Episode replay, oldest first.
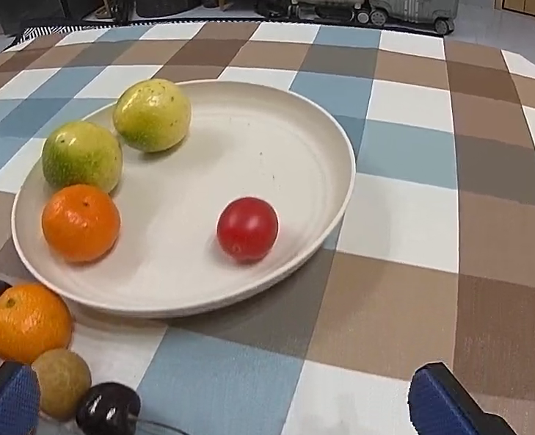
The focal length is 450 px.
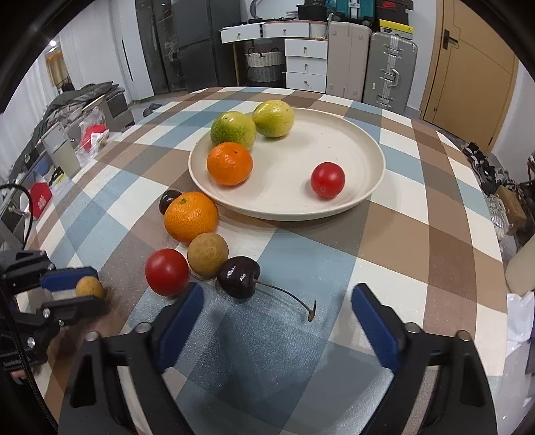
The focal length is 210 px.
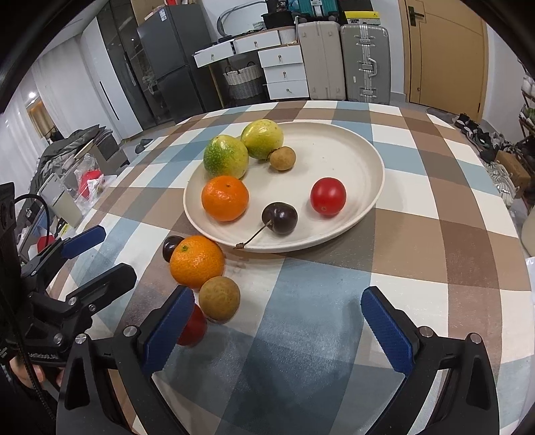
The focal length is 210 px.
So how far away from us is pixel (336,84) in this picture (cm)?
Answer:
around 120 centimeters
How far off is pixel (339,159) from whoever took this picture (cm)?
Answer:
around 21 centimeters
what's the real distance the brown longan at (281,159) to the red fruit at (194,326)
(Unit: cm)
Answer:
around 17 centimeters
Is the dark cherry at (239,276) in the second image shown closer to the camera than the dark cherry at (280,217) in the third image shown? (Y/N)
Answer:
Y
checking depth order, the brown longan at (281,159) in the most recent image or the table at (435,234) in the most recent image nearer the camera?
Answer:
the table
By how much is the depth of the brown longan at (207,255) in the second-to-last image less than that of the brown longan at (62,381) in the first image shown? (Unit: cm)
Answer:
4 centimeters
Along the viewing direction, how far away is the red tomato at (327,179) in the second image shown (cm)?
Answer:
around 16 centimeters
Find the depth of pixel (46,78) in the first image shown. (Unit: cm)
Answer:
around 42 centimeters
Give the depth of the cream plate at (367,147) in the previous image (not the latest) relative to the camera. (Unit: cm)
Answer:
around 20 centimeters
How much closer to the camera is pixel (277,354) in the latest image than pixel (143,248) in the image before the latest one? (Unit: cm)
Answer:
4 centimeters
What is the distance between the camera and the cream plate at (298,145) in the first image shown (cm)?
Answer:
around 29 centimeters
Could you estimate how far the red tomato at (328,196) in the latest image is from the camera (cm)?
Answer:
around 15 centimeters
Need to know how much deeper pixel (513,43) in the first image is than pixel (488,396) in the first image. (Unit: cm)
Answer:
around 126 centimeters
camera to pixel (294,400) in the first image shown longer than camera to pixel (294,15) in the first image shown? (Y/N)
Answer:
N
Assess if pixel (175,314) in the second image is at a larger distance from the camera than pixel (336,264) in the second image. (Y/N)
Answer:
N
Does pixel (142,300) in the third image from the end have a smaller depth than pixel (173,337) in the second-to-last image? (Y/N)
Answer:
N
